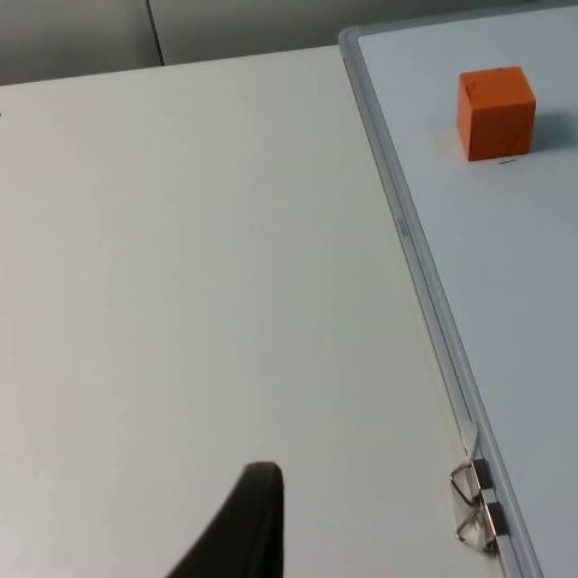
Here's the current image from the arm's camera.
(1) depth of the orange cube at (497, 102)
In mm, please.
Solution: approximately 565mm
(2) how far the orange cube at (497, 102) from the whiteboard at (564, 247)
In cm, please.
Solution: approximately 12cm
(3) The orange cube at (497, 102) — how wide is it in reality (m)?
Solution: approximately 0.06m
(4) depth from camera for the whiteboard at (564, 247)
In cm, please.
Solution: approximately 53cm
